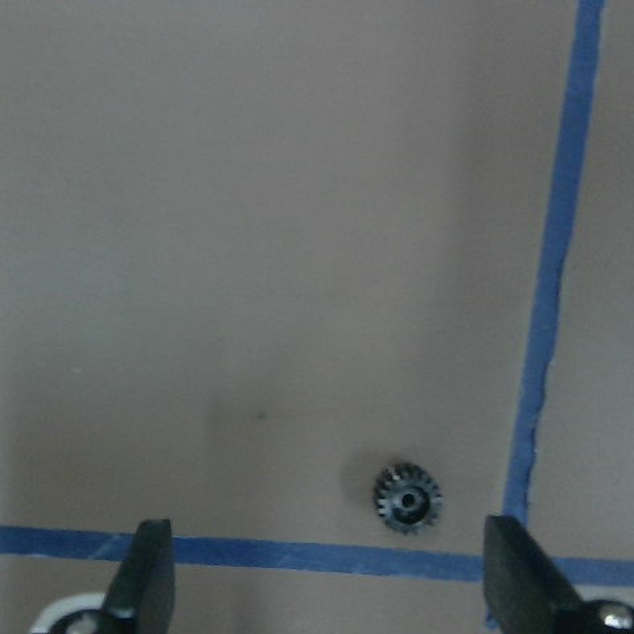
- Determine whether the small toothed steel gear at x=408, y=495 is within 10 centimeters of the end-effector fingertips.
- yes
